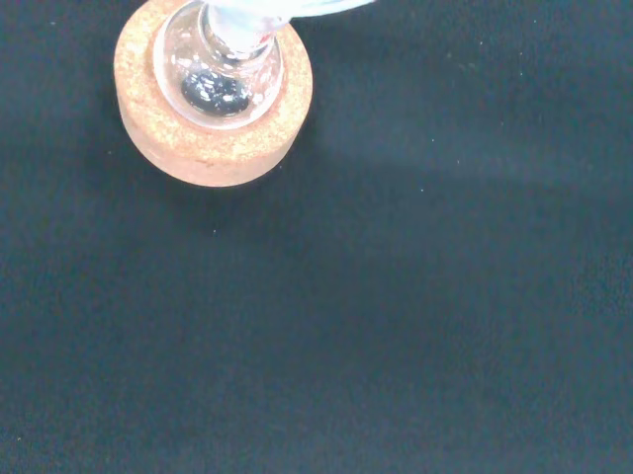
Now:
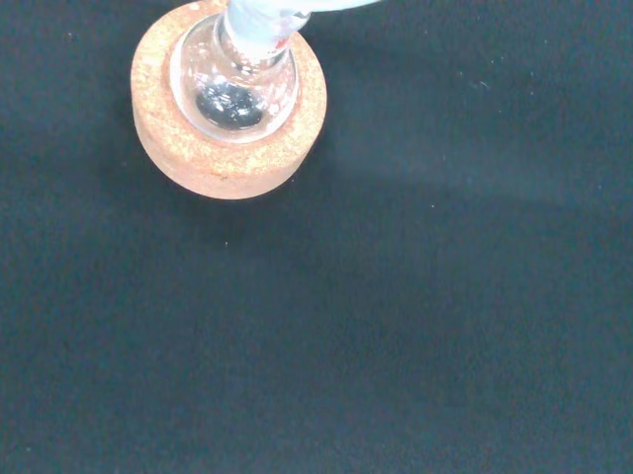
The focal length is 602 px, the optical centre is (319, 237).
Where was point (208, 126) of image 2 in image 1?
[193, 113]
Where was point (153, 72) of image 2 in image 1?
[137, 59]
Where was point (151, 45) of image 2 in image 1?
[134, 32]
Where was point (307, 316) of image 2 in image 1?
[297, 302]
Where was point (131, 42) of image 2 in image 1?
[115, 29]
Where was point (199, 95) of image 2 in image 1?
[183, 83]
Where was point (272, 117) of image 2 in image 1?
[257, 105]
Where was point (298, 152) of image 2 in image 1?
[284, 137]
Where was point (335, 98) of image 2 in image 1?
[322, 82]
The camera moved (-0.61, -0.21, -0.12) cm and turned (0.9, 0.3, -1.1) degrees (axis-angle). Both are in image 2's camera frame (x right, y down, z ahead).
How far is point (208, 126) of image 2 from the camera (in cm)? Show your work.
Same point in image 1: (193, 113)
Lens distortion: small
Without the rotation = (193, 113) rotated by (-0.9, -0.3, 1.1) degrees = (192, 120)
Parallax in x = 192 - 208 = -16 px
Pixels from centre = 192 - 319 = -127 px
Depth = (focal length · move right - pixels from centre · move ahead) / parallax = (602 · (-0.61) - (-127) · (-0.12)) / (-16) = (-367.22 - 15.24) / (-16) = -382.46 / (-16) = 23.9 cm
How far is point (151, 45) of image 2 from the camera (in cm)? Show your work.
Same point in image 1: (134, 32)
Lens distortion: small
Without the rotation = (134, 32) rotated by (-0.9, -0.3, 1.1) degrees = (135, 39)
Parallax in x = 135 - 151 = -16 px
Pixels from centre = 135 - 319 = -184 px
Depth = (focal length · move right - pixels from centre · move ahead) / parallax = (602 · (-0.61) - (-184) · (-0.12)) / (-16) = (-367.22 - 22.08) / (-16) = -389.3 / (-16) = 24.3 cm
